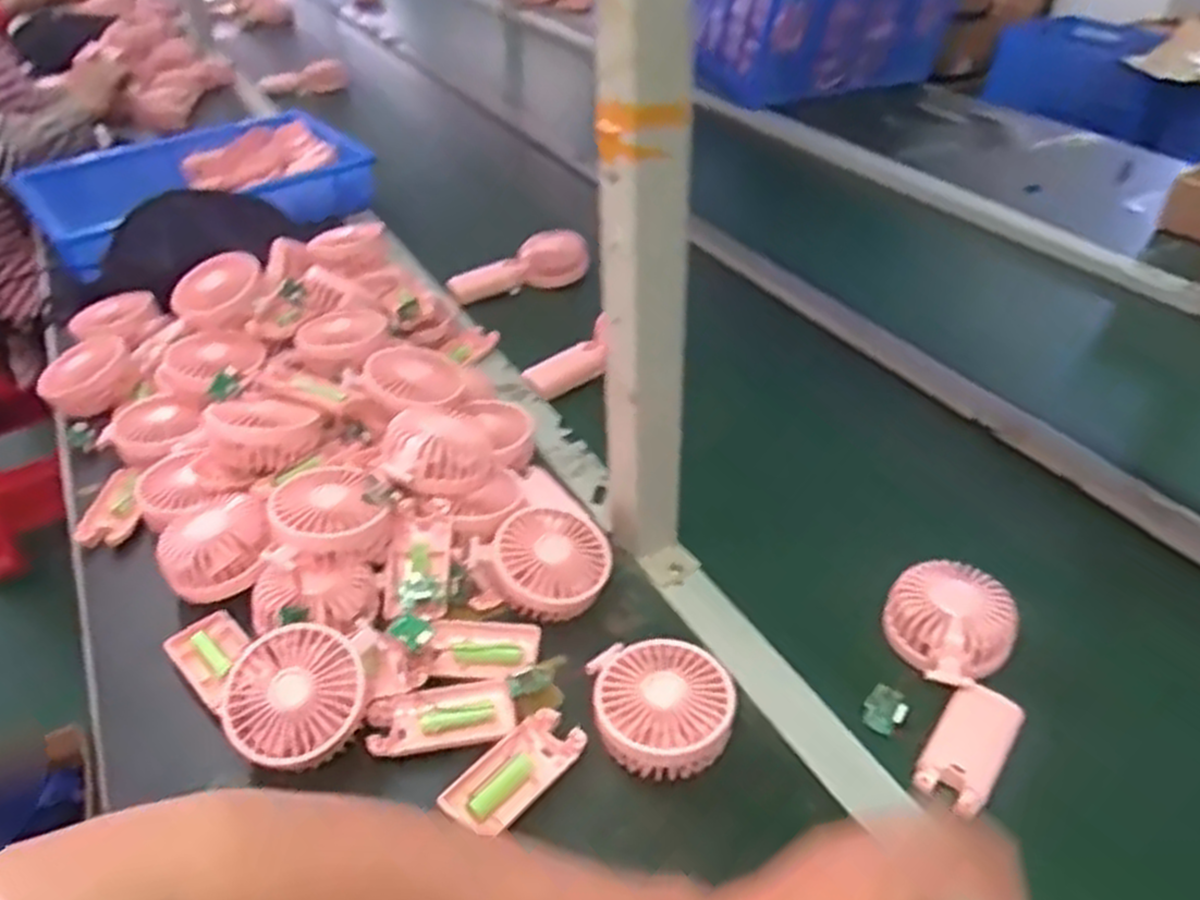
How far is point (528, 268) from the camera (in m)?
1.096
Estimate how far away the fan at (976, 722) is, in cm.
60.0
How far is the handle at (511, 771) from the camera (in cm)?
54.9
